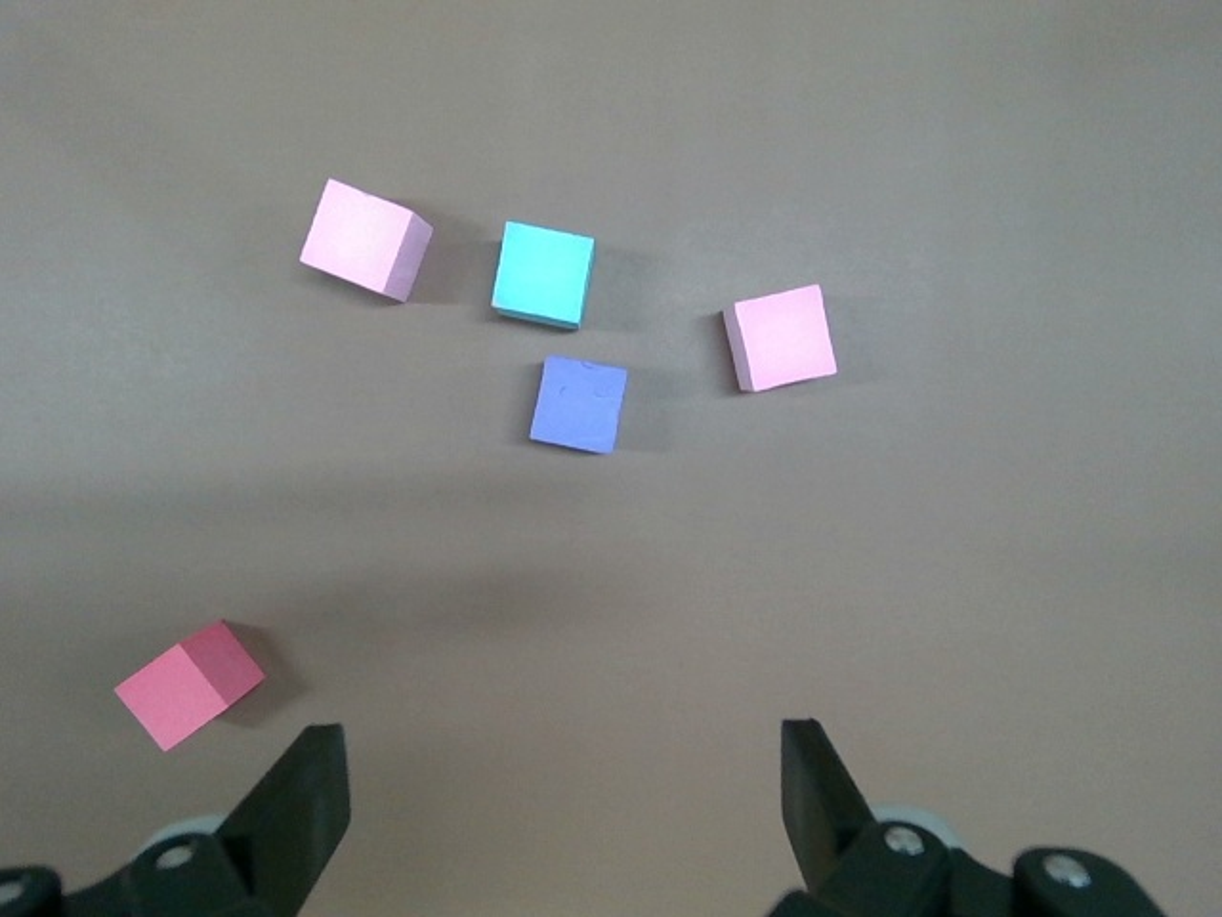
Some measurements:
**Question:** If the wrist camera were aimed at the purple block at x=579, y=402, which way should it pan to aim at the pink block at x=367, y=239, right or left?
**Answer:** left

**Question:** If the pink block at x=367, y=239 were pushed directly toward the centre of the photo, which way would it move in the image, left or right?
**Answer:** right

